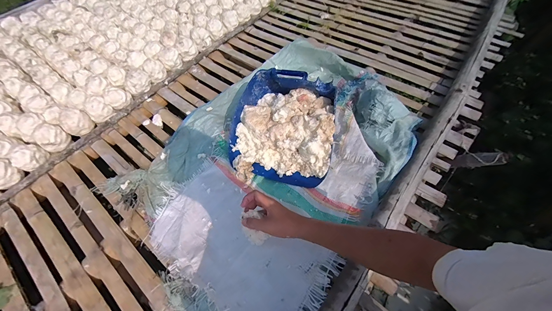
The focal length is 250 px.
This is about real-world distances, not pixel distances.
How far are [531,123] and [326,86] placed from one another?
120.2cm

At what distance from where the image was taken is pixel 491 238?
3.485ft

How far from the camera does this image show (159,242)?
636 millimetres

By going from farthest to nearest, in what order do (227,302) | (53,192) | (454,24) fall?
(454,24), (53,192), (227,302)

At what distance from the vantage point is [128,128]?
0.903 m

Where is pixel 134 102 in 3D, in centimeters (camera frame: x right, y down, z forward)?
(-54.0, -20.2, 94.6)

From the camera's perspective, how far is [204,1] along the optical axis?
1193mm

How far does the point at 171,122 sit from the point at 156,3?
72.8cm

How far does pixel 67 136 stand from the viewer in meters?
0.844

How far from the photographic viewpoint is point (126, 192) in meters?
0.737

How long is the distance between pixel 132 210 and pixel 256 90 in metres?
0.527

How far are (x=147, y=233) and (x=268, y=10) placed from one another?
44.89 inches

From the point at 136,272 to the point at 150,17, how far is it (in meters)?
1.100

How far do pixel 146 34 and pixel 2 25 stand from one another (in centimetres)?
70.6

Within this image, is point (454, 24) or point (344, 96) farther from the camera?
point (454, 24)

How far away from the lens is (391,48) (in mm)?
1013

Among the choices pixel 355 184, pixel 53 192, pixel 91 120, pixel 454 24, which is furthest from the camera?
pixel 454 24

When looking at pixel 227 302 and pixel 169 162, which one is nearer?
pixel 227 302

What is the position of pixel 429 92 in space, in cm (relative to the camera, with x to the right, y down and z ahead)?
(53.6, -22.2, 86.9)

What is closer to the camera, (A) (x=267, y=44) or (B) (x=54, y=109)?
(B) (x=54, y=109)

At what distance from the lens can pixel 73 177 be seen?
79.8 cm

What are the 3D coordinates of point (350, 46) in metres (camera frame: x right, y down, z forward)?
(0.313, -0.457, 1.045)

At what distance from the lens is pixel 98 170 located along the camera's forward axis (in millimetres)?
807
